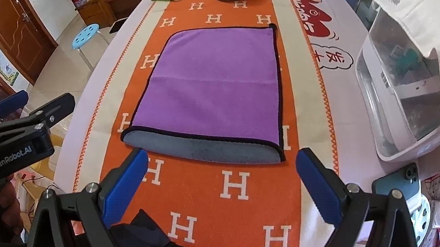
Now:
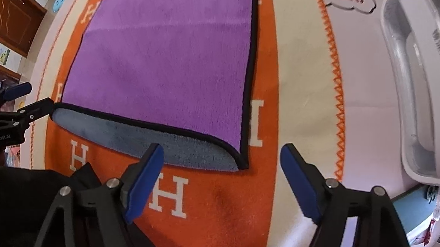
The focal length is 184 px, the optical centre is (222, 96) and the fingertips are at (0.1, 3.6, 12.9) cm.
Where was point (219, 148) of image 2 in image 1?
[270, 148]
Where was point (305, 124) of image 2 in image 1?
[312, 136]
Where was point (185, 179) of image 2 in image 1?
[247, 173]
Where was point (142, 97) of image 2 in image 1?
[218, 124]
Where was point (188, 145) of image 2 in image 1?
[252, 149]
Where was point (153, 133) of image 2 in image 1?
[230, 144]
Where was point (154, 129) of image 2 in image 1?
[231, 141]
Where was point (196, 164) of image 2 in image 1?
[256, 161]
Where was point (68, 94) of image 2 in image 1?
[141, 121]
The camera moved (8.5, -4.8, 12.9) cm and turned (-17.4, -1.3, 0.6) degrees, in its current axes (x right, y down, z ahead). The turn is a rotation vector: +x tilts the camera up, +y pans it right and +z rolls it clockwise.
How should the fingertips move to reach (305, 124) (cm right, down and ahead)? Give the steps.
Same point in image 1: (312, 136)
Lens distortion: too large to triangulate
Estimated depth ≈ 16.8 cm
Right of the camera ≈ 8.3 cm
Down from the camera ≈ 2.8 cm
Offset = (right, down, depth) − fingertips = (8.3, 2.8, 16.8) − (0.1, 3.6, 12.9) = (8.2, -0.8, 3.9) cm
Between the fingers? no
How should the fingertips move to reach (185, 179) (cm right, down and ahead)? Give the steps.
Same point in image 1: (247, 173)
Lens distortion: small
With the camera's turn undone = (247, 173) rotated by (17.4, 1.3, -0.6) degrees = (250, 113)
Parallax in y = 113 − 179 = -66 px
Pixels from centre = 113 − 96 = 17 px
Depth = (focal length × move down − pixels from centre × move ahead) ÷ parallax = (184 × (-4.8) − 17 × 12.9) ÷ (-66) = (-883.2 − 219.3) ÷ (-66) = -1102.5 ÷ (-66) = 16.7 cm
Right of the camera ≈ -3.7 cm
Down from the camera ≈ 8.3 cm
Offset = (right, down, depth) − fingertips = (-3.7, 8.3, 16.7) − (0.1, 3.6, 12.9) = (-3.8, 4.7, 3.8) cm
Between the fingers? no
